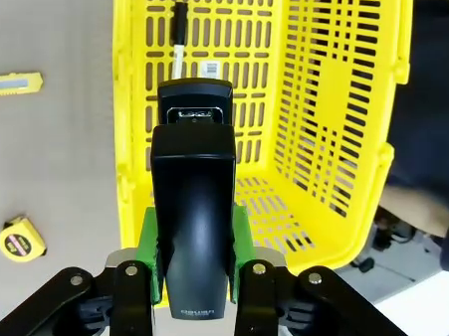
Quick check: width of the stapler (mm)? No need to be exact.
25
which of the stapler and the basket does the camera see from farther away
basket
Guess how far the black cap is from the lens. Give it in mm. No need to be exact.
407
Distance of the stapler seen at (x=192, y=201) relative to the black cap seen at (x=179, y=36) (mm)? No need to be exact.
320
